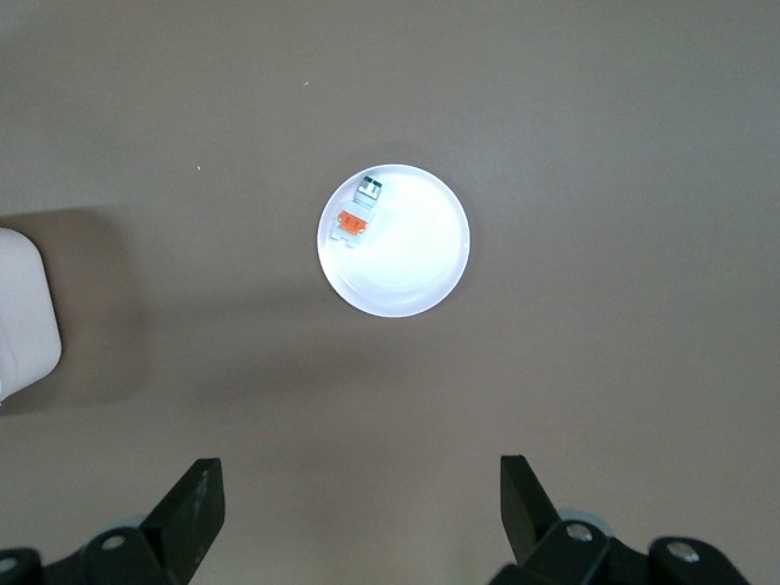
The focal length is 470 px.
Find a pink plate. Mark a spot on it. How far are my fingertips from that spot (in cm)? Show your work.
Where the fingertips would meet: at (361, 466), depth ≈ 16.4 cm
Pink plate: at (414, 268), depth ≈ 59.0 cm
Ahead = object depth − fingertip depth = 59.0 − 16.4 = 42.6 cm
Right of the fingertips ≈ 3.8 cm
Down from the fingertips ≈ -9.2 cm
Straight-line distance = √(ahead² + right² + down²) = √(42.6² + 3.8² + (-9.2)²) = 43.7 cm
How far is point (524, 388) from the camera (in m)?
0.608
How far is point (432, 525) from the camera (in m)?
0.638
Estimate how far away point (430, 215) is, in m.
0.579
